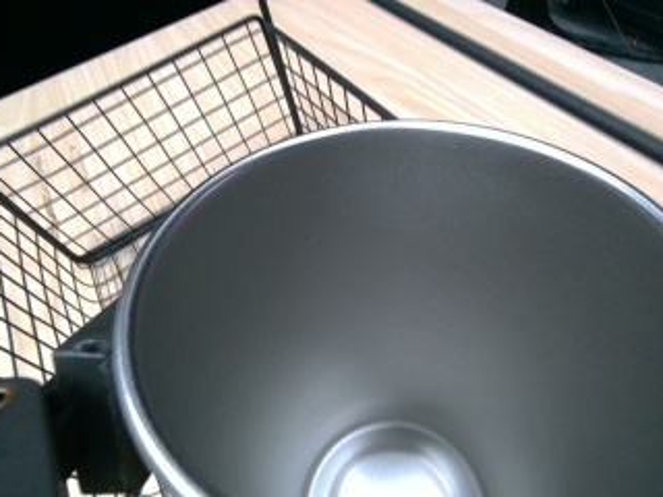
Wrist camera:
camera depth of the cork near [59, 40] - not in frame
the cup near [425, 332] depth (from camera) - 0.101 m
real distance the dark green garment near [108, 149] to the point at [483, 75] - not in this picture
